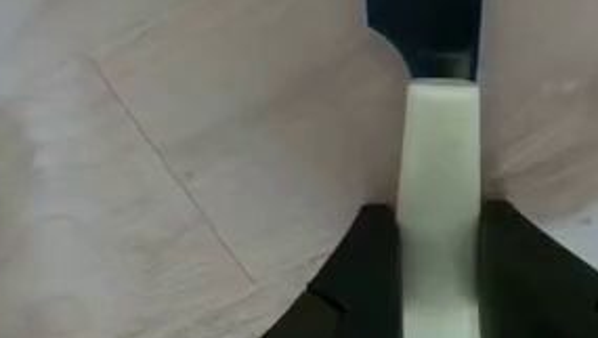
- depth at the spot at (479, 286): 97 millimeters
- excess range of the spot at (179, 292) relative to the spot at (569, 284): 43 millimeters
- the spot at (510, 135) camera range: 97 millimeters
